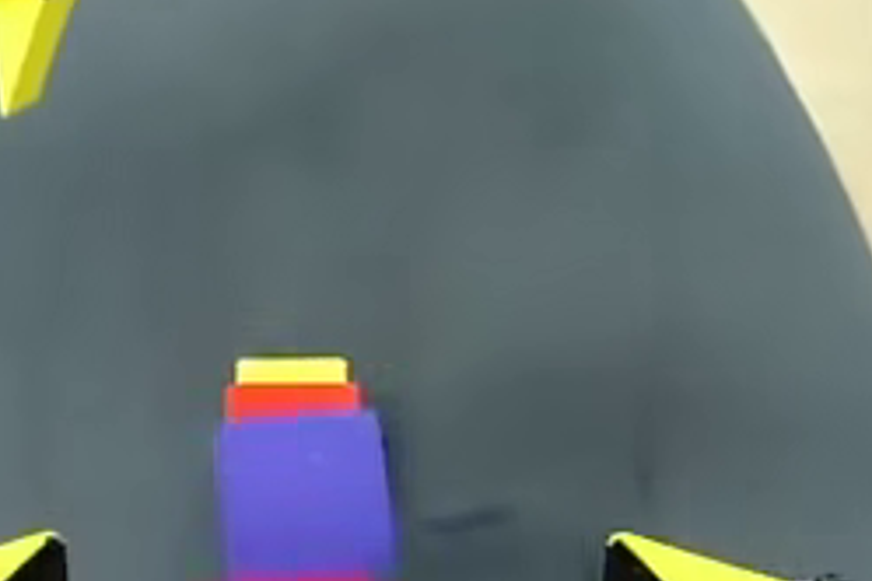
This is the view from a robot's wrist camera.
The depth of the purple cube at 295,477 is 15.8 centimetres.
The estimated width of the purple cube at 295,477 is 3.6 centimetres.
